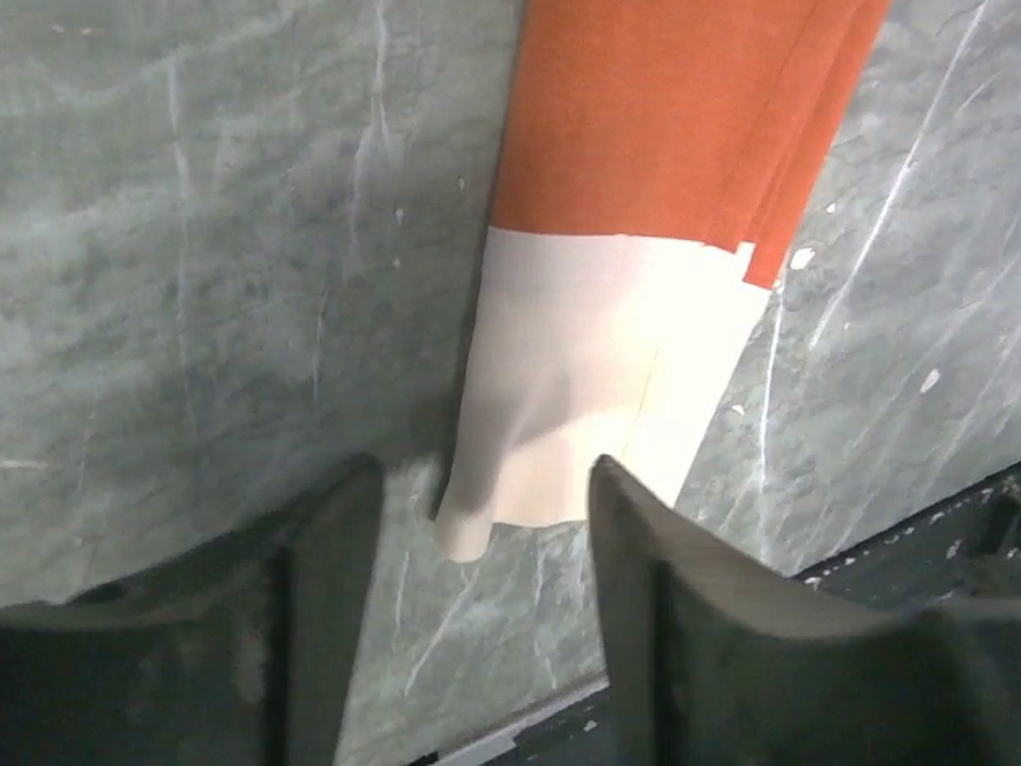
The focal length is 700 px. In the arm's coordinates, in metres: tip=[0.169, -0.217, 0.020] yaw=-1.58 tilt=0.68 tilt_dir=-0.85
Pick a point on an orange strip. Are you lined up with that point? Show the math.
Orange strip: at (674, 101)
Going straight down, the gripper lands at: (454, 438)
Gap right in the image ~ 0.041 m
Gap up in the image ~ 0.070 m
Image right, in the arm's axes = (cos(yaw), sin(yaw)) = (cos(-1.58), sin(-1.58)) = (-0.009, -1.000)
Image up, in the arm's axes = (-sin(yaw), cos(yaw)) = (1.000, -0.009)
Move = gap right * image right + gap up * image up = 0.041 * (-0.009, -1.000) + 0.070 * (1.000, -0.009) = (0.070, -0.042) m
New position = tip + move = (0.169, -0.217) + (0.070, -0.042) = (0.239, -0.259) m
Length of the move = sqrt(0.070**2 + (-0.042)**2) = 0.082 m
Lined up (within 0.02 m)? 0.082 >= 0.02, so no
